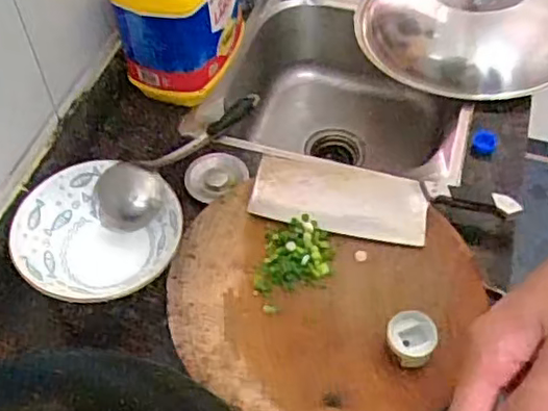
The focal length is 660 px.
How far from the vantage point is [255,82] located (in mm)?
1223

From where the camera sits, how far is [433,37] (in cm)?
107.7

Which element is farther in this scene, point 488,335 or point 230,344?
point 230,344

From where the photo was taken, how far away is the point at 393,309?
0.738 meters

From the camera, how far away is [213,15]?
873 millimetres

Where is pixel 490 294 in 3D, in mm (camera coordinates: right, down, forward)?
(243, 100, 748)

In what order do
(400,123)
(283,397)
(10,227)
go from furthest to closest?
1. (400,123)
2. (10,227)
3. (283,397)

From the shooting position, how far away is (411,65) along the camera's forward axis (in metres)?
1.051

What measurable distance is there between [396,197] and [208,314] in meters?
0.275

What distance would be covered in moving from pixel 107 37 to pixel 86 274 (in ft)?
1.101

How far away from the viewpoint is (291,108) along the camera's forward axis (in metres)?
1.284

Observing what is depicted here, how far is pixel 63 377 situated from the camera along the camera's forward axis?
74.3 cm

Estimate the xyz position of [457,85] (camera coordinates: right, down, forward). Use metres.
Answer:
(0.291, -0.190, 1.044)

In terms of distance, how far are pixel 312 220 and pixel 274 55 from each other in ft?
1.738

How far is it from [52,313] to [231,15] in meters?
0.482

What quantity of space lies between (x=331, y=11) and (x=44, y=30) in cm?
55.6

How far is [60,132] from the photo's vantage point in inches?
34.40

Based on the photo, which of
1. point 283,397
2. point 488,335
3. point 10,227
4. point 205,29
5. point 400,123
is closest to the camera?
point 488,335

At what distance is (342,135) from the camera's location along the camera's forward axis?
1.232m

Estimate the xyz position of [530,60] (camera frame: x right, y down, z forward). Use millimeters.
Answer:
(384, -217, 986)

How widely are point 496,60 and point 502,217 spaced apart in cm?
33.8

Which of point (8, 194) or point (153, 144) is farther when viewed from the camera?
point (153, 144)

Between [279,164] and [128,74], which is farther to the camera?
[128,74]
